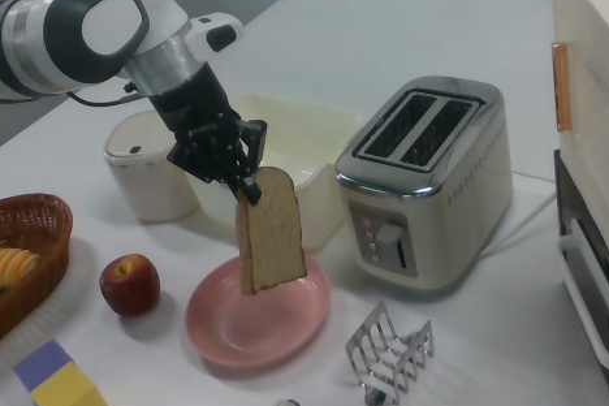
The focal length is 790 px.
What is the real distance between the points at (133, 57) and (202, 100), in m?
0.09
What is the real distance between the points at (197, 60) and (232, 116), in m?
0.08
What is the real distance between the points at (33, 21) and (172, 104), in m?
0.18
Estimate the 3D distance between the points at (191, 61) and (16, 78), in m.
0.17
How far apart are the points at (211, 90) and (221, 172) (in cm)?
10.9
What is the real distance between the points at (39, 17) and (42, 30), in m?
0.01
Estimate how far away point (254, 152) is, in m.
0.87
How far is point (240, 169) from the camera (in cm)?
88.9
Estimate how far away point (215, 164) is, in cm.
89.1
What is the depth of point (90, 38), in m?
0.70
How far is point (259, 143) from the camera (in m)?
0.87
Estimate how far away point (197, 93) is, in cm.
82.9
